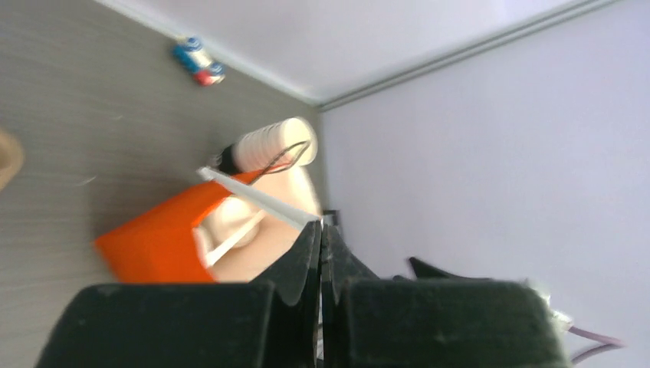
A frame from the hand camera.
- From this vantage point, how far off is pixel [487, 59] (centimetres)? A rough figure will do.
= 88
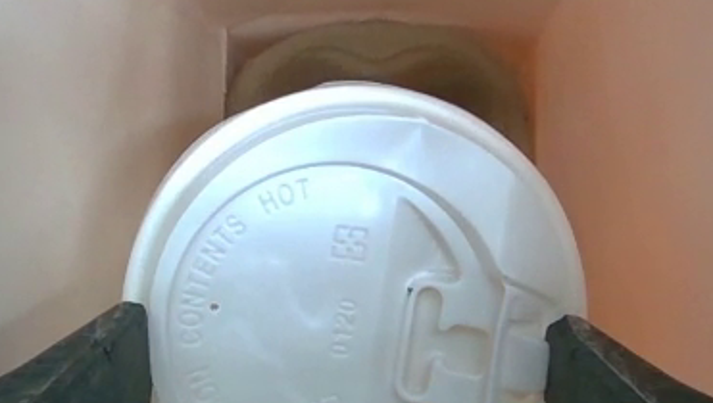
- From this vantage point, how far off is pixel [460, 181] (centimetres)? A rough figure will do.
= 14
